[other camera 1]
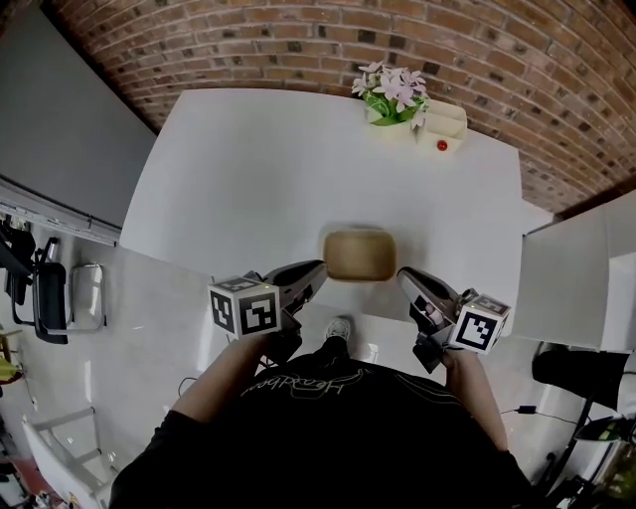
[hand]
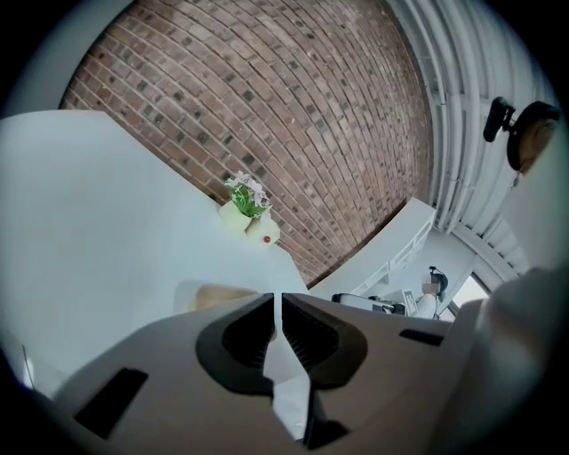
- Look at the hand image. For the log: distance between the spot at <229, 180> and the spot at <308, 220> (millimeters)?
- 479 mm or so.
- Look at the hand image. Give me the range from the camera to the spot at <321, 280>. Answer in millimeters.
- Depth: 1237 mm.
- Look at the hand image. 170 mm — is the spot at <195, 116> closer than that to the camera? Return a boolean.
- false
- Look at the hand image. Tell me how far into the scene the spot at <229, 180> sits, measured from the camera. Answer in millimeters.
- I'd say 431 mm.
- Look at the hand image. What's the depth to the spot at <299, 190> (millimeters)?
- Depth: 632 mm.
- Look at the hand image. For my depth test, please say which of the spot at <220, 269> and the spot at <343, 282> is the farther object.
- The spot at <343, 282> is the more distant one.
